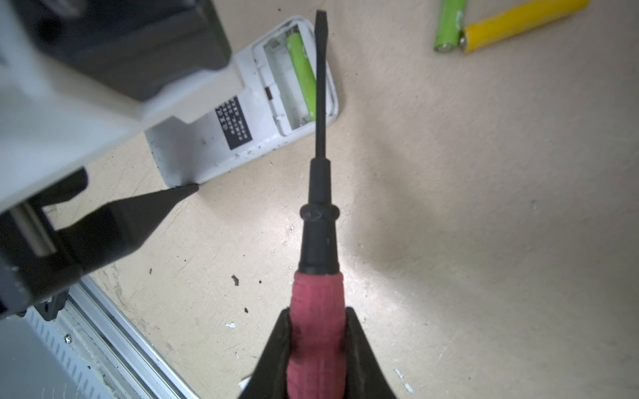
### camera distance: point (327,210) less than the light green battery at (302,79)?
yes

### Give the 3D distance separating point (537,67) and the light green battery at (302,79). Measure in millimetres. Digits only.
109

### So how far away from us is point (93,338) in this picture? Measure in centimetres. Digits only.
24.6

